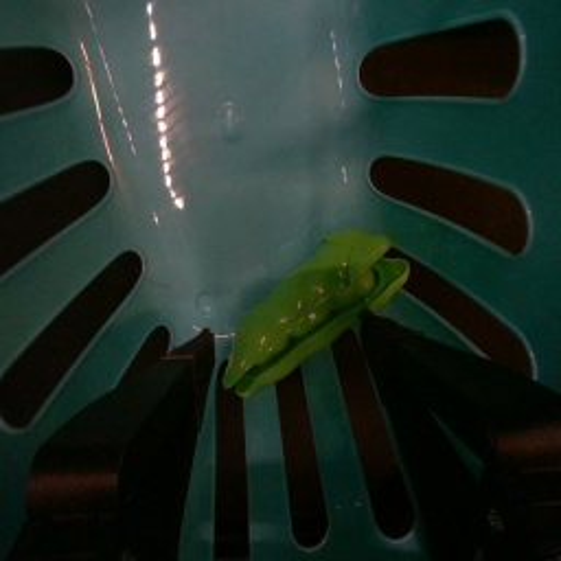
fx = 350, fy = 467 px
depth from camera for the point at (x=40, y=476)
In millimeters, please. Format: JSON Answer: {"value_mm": 69}
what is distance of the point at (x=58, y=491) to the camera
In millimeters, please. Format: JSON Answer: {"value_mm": 68}
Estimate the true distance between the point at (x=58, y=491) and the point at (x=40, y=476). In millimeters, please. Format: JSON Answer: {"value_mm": 4}
